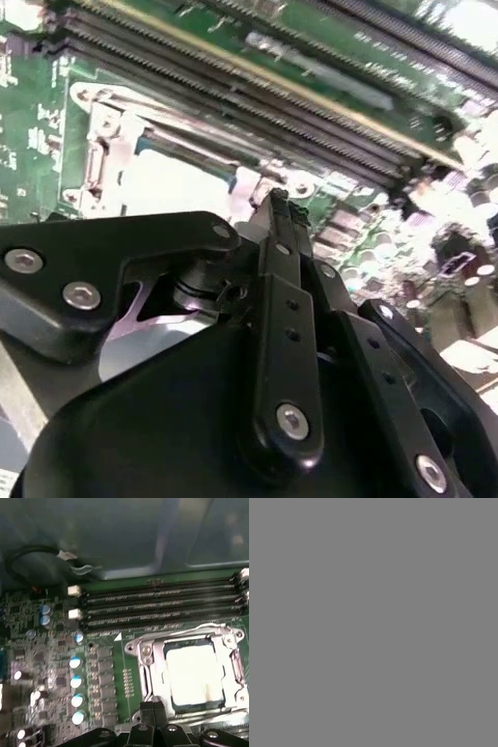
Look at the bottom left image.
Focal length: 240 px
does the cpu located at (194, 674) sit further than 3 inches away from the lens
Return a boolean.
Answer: true
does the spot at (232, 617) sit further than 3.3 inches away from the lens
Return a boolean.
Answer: true
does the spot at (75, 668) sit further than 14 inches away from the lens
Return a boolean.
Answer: false
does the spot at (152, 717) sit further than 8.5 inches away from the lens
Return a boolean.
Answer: false
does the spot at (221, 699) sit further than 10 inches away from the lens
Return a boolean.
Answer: false
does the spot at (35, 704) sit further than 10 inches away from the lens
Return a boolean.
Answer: false
